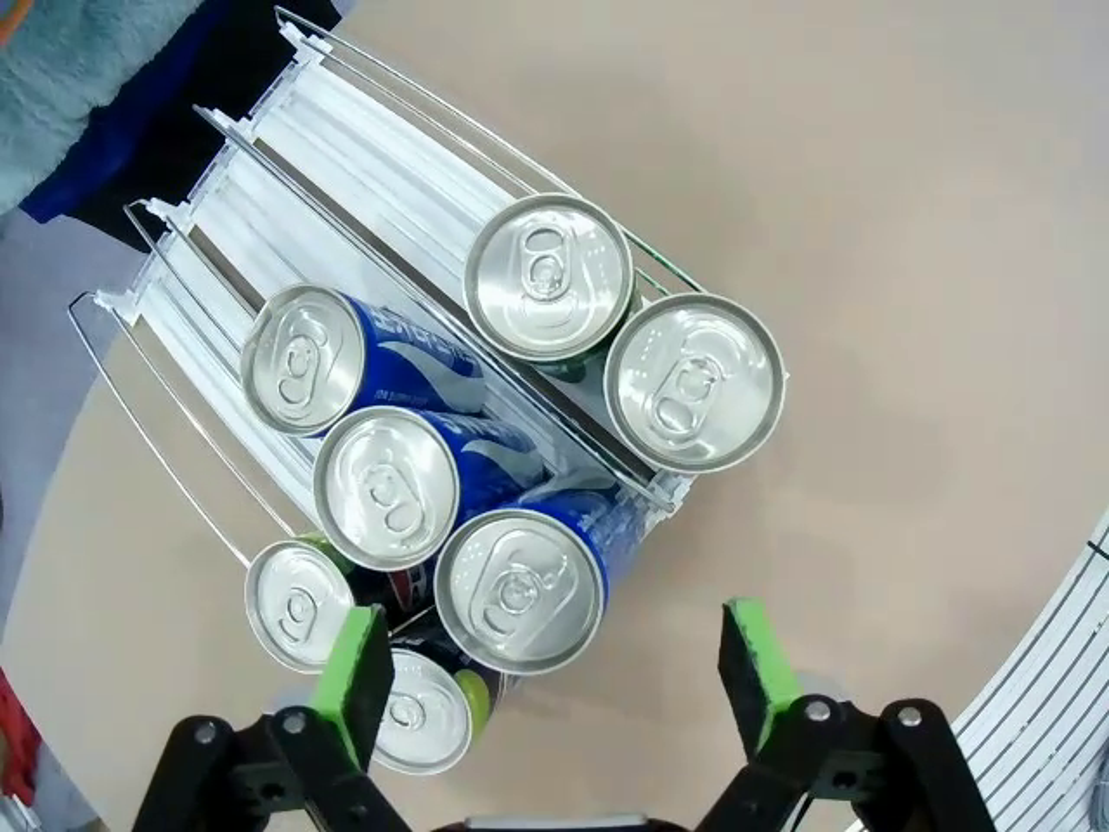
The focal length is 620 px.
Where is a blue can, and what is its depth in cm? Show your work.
Pixel: (402, 475)
Endpoints: (374, 408), (456, 526)
Size in the image = √((456 - 374)² + (526 - 408)²) = 144 px
Actual size ≈ 4.5 cm
Depth = focal length · actual size / size in the image = 620 · 4.5 / 144 = 19.4 cm
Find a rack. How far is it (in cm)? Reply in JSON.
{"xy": [387, 181], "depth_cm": 34.0}
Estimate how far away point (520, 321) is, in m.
0.184
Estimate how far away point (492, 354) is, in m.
0.322
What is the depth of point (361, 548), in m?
0.192
